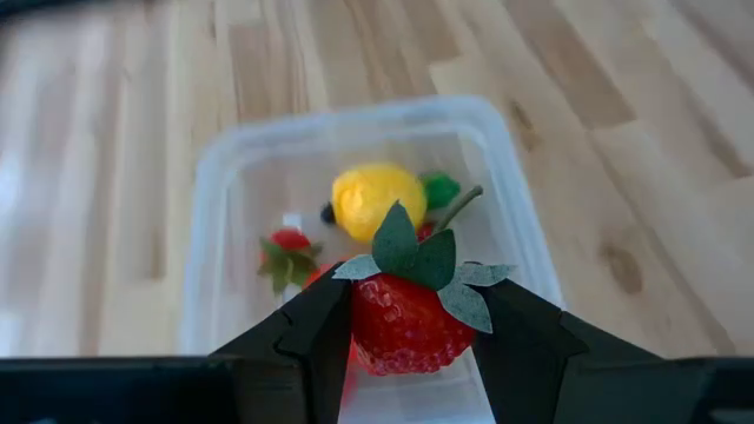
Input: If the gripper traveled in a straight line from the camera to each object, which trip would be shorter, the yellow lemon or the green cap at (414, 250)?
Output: the green cap
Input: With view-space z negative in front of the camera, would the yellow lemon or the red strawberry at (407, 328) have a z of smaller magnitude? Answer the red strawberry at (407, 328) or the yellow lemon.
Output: the red strawberry
